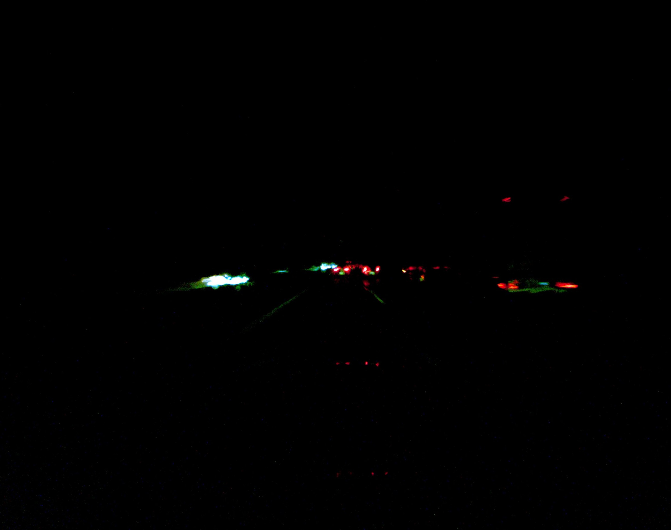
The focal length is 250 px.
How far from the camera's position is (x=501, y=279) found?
9575mm

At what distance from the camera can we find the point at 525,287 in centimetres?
871

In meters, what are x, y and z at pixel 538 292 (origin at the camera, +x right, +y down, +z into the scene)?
(6.83, 0.99, 8.67)

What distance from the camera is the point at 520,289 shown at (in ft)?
28.7

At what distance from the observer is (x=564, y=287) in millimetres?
8734

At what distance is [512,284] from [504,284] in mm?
522

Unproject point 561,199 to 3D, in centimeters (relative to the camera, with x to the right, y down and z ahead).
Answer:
(772, -220, 876)

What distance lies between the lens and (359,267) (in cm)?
5430

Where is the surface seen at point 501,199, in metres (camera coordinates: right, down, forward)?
(6.26, -2.44, 9.74)

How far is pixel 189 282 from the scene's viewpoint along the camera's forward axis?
875 cm

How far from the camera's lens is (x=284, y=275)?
17999 mm

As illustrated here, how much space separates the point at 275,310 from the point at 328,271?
69.5 ft

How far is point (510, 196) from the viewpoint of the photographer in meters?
9.25

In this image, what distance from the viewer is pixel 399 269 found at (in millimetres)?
54450
